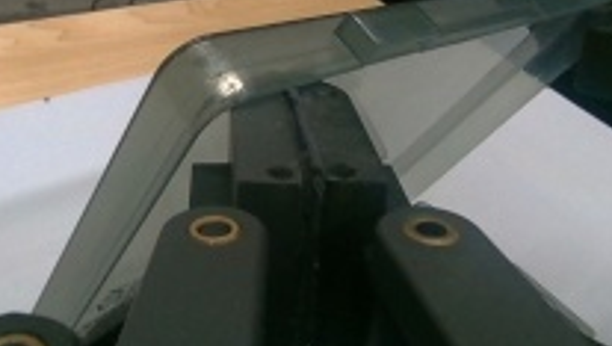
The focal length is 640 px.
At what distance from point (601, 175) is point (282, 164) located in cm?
44.6

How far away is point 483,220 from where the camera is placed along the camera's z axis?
15.23 inches

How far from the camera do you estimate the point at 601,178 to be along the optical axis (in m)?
0.475

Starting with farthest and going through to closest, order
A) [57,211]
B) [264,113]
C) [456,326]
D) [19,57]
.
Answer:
[19,57]
[57,211]
[264,113]
[456,326]

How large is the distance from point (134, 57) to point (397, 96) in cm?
31.0

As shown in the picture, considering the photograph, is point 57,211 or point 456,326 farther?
point 57,211

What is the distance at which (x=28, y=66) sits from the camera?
37.1 centimetres

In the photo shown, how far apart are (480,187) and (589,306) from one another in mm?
88

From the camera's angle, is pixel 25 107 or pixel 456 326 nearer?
pixel 456 326

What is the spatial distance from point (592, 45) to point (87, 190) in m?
0.212

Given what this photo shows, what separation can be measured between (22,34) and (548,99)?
1.341ft

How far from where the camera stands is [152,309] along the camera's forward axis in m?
0.057

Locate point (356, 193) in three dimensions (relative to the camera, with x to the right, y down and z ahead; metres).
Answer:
(0.006, 0.002, 0.078)

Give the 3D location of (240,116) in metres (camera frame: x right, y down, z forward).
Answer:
(-0.009, -0.008, 0.091)

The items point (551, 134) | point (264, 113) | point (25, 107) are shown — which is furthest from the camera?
point (551, 134)

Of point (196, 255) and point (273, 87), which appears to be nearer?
point (196, 255)

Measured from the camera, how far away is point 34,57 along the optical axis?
14.94 inches

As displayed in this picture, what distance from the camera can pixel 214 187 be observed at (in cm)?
8.7

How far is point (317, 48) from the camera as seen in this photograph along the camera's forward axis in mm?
104

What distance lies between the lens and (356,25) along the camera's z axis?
112mm

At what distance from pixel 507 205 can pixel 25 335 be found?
38.0cm

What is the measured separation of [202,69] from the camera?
0.301 ft

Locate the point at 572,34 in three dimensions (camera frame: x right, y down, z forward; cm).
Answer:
(8.3, -4.4, 21.2)
